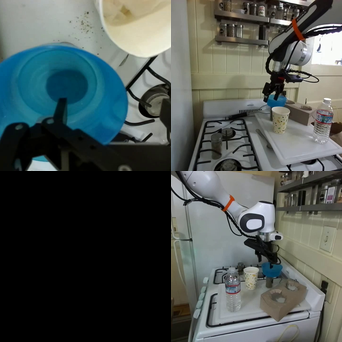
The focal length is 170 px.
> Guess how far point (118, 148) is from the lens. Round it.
~0.09 m
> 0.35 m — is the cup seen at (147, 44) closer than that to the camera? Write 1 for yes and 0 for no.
1
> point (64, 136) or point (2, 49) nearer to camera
point (64, 136)
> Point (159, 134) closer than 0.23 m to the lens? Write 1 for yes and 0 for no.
0
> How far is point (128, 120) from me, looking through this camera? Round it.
~0.42 m
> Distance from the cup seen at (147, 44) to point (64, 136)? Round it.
~0.12 m
